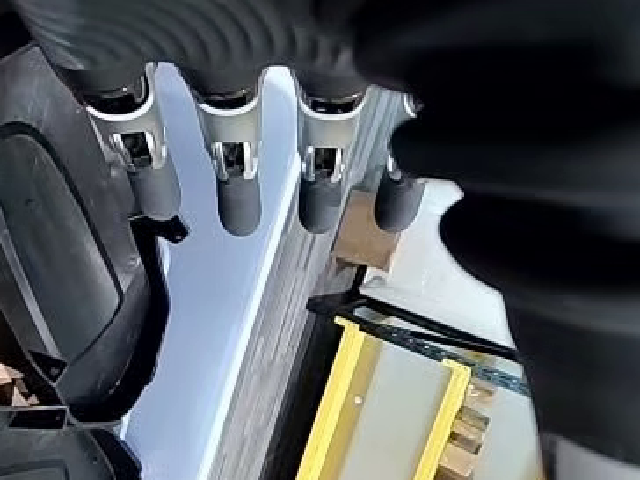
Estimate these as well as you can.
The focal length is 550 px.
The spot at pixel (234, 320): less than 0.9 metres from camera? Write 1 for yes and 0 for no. 1
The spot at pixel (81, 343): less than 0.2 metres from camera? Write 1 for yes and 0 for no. 0
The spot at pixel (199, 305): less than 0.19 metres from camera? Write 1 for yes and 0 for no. 0
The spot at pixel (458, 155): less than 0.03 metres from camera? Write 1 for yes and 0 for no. 0
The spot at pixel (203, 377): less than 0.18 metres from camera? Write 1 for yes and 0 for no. 0
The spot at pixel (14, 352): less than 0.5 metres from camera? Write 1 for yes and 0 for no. 1
